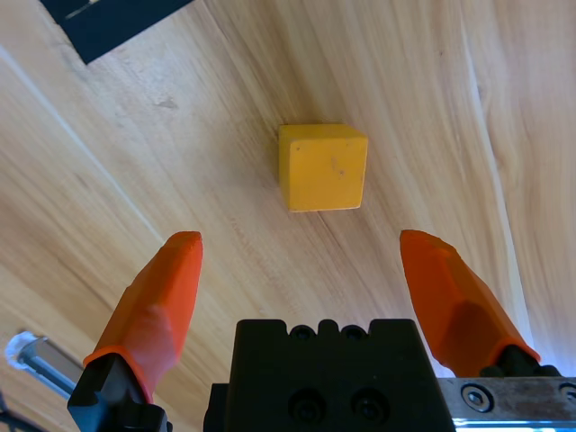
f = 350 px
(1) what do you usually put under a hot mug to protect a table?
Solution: a coaster
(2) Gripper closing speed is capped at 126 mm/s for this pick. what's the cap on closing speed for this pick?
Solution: 126 mm/s
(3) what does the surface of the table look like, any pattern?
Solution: It has a light wood grain with darker brown streaks running diagonally.
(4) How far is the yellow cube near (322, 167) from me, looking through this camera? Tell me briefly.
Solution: Its depth is about 7.0 in.
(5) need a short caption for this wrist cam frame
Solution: Gripper approaching a yellow cube on a wooden surface
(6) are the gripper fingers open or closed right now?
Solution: open
